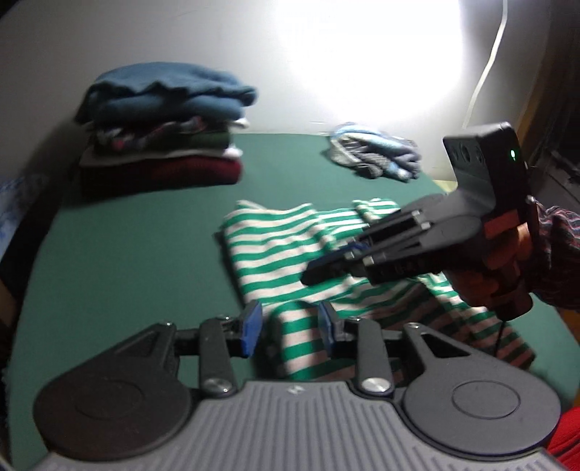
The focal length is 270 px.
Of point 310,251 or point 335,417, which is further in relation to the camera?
point 310,251

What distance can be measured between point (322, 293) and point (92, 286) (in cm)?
24.4

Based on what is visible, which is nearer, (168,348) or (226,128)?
(168,348)

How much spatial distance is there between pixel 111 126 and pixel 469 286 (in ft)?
1.409

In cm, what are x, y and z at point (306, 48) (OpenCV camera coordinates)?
(1.8, -43.3, 49.7)

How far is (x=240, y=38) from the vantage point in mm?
431

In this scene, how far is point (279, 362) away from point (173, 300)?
118mm

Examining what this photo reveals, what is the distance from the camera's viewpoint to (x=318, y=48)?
0.506m

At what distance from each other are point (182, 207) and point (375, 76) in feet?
1.945

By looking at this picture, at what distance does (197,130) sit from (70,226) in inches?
8.72

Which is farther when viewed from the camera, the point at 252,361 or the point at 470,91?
the point at 470,91

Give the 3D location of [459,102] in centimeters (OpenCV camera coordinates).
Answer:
(58.1, -50.2, 75.7)

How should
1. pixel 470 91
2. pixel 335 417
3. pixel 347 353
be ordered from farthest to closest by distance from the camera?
pixel 470 91 > pixel 347 353 > pixel 335 417

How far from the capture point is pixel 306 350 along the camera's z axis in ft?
0.613

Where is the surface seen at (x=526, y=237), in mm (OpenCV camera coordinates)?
(187, -3, 163)

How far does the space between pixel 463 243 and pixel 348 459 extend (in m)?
0.150

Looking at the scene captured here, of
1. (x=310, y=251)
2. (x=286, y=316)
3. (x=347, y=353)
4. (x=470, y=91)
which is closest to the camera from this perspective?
(x=347, y=353)

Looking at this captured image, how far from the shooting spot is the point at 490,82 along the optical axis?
2.418ft

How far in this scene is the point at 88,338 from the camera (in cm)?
18.0

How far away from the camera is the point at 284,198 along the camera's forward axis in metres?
0.404

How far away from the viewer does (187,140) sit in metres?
0.332

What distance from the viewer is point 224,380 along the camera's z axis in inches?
2.44

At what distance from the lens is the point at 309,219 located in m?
0.336
